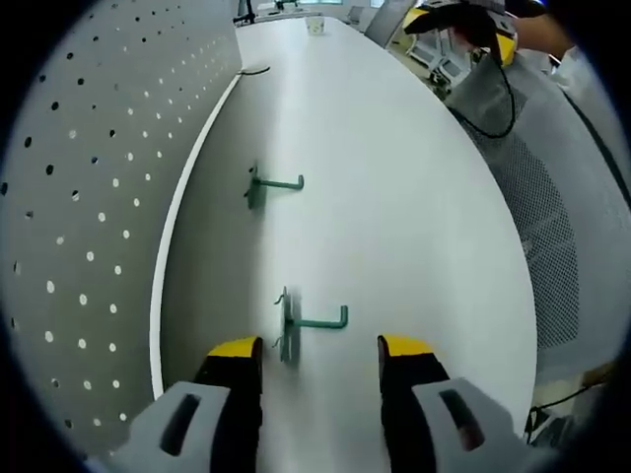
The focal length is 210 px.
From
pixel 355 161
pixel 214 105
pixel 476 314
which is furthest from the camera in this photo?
pixel 214 105

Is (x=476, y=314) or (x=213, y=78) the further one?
(x=213, y=78)

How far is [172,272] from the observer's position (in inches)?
5.44

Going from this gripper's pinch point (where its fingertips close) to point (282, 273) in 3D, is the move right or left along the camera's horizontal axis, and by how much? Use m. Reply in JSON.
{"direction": "left", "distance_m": 0.022}

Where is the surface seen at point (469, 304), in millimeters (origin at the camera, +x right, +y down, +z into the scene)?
(119, 51, 127)

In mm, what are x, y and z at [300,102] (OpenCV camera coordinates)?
(-23, -177, 227)

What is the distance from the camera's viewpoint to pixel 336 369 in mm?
114

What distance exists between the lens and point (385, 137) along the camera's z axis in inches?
7.77

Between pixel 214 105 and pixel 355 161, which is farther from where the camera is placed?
pixel 214 105

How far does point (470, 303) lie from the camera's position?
0.127 meters

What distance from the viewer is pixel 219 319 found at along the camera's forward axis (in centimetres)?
12.6

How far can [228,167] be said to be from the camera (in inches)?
7.12

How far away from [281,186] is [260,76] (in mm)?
284

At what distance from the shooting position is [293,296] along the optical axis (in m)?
0.134

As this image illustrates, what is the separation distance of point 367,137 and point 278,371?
8.79 inches

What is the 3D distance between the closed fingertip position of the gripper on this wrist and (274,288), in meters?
0.034

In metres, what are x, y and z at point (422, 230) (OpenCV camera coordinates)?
(0.083, -0.008, 0.153)

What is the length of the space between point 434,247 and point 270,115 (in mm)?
227

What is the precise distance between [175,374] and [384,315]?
0.162 metres

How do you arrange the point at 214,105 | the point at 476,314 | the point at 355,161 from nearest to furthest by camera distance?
1. the point at 476,314
2. the point at 355,161
3. the point at 214,105

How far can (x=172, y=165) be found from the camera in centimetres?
15.0

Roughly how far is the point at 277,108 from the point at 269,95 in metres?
0.050

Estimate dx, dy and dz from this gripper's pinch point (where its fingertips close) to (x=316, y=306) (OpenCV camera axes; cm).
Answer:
(0.2, -0.7, 0.6)

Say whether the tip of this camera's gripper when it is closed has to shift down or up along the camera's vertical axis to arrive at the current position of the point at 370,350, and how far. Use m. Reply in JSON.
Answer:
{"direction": "down", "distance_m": 0.021}

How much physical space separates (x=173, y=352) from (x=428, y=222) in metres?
0.229

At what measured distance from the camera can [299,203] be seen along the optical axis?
16.2 cm

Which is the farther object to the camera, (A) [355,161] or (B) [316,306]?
(A) [355,161]
